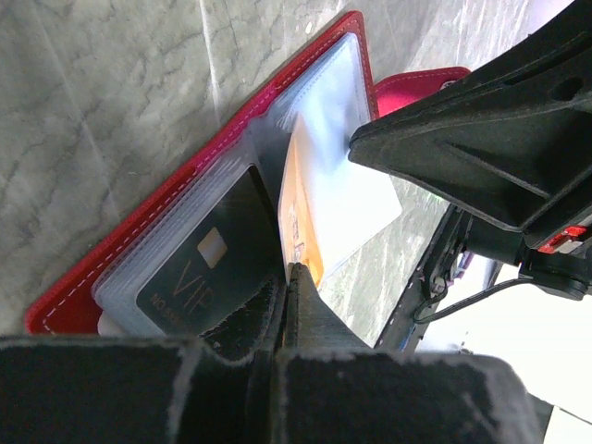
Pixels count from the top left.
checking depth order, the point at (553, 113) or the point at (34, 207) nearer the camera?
the point at (34, 207)
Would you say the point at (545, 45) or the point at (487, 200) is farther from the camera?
the point at (487, 200)
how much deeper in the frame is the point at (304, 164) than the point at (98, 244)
5 centimeters
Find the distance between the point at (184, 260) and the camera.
11 centimeters
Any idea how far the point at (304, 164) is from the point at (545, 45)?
9 centimeters
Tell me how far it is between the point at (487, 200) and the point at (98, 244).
15 centimeters
